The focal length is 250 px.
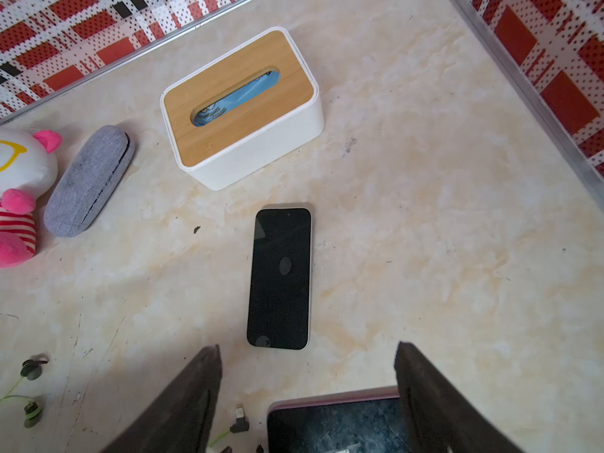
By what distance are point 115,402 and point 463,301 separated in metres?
0.406

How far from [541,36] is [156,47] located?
58.3 cm

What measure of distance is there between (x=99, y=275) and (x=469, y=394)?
457 mm

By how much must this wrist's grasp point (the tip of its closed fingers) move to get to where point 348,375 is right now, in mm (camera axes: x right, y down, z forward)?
(47, 95, 169)

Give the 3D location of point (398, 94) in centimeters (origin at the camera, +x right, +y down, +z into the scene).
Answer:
(12.9, -16.3, 33.4)

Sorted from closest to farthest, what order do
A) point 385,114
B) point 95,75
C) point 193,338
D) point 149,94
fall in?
point 193,338 → point 385,114 → point 149,94 → point 95,75

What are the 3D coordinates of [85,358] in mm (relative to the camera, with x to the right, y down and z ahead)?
(-272, 155, 324)

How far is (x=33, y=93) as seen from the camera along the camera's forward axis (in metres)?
0.490

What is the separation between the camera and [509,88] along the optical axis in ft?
1.013

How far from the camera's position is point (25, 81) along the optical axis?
0.471 meters

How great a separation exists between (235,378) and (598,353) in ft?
1.157

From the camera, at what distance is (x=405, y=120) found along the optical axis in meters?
0.323

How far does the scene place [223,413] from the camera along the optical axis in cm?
27.9

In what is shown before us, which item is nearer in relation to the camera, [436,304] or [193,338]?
[436,304]

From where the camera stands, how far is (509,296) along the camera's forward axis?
0.255m

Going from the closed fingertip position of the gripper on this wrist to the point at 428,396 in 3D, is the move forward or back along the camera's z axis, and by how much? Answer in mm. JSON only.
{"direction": "back", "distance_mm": 24}

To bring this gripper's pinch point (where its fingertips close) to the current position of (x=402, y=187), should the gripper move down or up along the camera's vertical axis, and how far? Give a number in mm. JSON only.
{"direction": "up", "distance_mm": 93}

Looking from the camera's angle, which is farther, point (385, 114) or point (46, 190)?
point (46, 190)

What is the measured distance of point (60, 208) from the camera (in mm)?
345

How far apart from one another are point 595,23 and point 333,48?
11.32 inches

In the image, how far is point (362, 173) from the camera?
316 mm

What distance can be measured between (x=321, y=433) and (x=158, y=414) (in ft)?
0.796

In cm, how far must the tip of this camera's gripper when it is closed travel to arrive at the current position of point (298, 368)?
20.2

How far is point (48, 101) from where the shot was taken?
45.7 centimetres

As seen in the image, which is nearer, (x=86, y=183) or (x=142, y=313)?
(x=142, y=313)

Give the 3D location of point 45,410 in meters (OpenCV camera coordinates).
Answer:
(-0.314, 0.209, 0.317)

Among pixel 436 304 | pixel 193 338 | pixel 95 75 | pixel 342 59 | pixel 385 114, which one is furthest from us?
pixel 95 75
